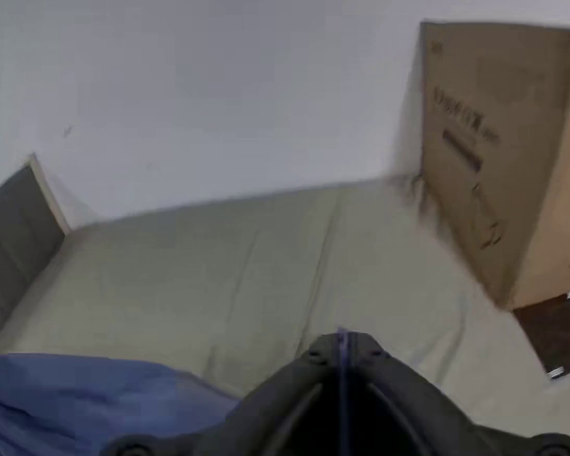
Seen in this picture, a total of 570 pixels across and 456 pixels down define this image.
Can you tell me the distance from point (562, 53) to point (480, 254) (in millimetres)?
438

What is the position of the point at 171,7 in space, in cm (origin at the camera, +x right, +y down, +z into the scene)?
(-36.4, -62.3, 67.5)

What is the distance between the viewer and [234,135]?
913 millimetres

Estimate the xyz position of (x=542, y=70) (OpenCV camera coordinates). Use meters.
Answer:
(0.339, -0.218, 0.256)

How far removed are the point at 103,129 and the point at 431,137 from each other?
3.604ft

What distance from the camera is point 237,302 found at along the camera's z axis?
618mm

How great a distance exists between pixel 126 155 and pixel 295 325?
33.85 inches

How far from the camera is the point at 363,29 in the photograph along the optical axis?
0.68m

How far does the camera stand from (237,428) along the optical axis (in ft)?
0.20

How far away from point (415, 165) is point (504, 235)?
1.789ft

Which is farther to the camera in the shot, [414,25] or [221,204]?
[221,204]

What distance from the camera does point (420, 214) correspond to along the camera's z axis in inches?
28.78

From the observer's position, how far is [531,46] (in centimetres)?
26.5

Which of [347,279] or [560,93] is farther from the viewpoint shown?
[347,279]

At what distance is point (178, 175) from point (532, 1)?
4.363ft

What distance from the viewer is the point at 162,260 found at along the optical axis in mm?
787

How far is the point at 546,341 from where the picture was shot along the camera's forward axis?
0.36m

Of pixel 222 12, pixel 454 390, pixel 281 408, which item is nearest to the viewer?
pixel 281 408

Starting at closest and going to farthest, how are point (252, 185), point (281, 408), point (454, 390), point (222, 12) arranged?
point (281, 408) < point (454, 390) < point (222, 12) < point (252, 185)

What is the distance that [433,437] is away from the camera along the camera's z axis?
0.161 feet

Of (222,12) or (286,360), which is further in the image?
(222,12)

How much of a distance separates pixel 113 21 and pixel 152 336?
35.53 inches

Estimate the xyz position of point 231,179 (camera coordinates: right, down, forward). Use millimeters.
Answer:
(-186, -163, 1010)
